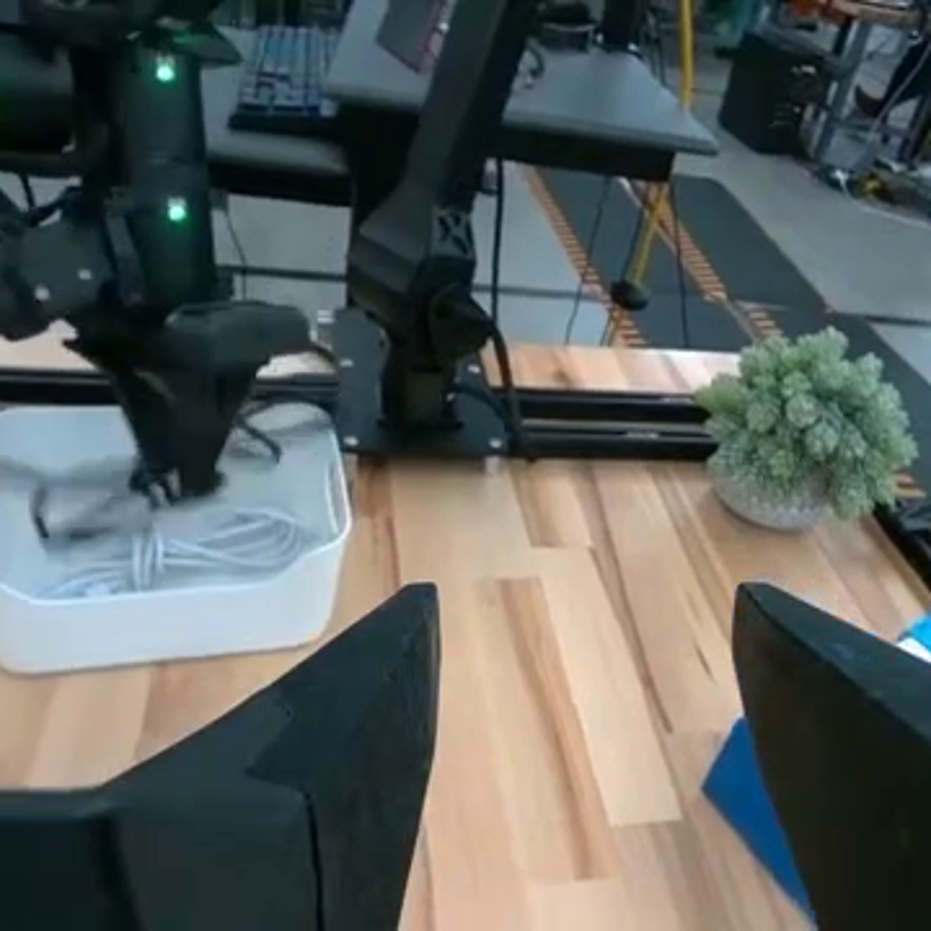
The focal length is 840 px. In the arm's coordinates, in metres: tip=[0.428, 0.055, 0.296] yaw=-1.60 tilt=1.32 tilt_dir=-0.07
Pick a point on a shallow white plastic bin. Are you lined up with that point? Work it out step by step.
Shallow white plastic bin: at (218, 616)
Going straight down, the gripper lands: below the image
Offset right in the image: about -0.134 m
Offset up in the image: about 0.240 m
Image right, in the arm's axes = (cos(yaw), sin(yaw)) = (cos(-1.60), sin(-1.60)) = (-0.029, -1.000)
Image up, in the arm's axes = (-sin(yaw), cos(yaw)) = (1.000, -0.029)
Move = offset right * image right + offset up * image up = -0.134 * (-0.029, -1.000) + 0.240 * (1.000, -0.029) = (0.244, 0.127) m
Goal = tip + move = (0.428, 0.055) + (0.244, 0.127) = (0.672, 0.182) m
Length of the move = sqrt(0.244^2 + 0.127^2) = 0.275 m
Lined up (within 0.02 m)? 0.275 >= 0.02, so no
